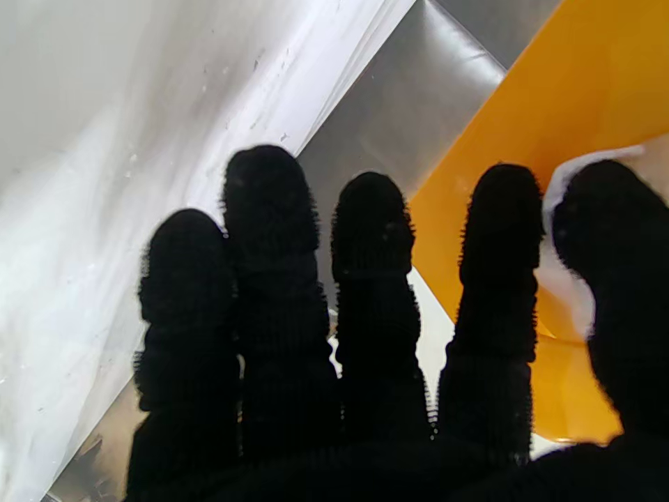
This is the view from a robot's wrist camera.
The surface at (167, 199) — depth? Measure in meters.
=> roughly 0.253 m
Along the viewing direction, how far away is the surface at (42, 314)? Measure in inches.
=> roughly 8.4 in
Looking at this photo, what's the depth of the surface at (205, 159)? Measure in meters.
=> roughly 0.259 m
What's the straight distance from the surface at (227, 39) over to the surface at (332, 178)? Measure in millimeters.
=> roughly 318 mm
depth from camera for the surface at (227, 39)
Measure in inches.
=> roughly 7.2 in
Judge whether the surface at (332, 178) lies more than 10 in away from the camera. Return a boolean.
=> true
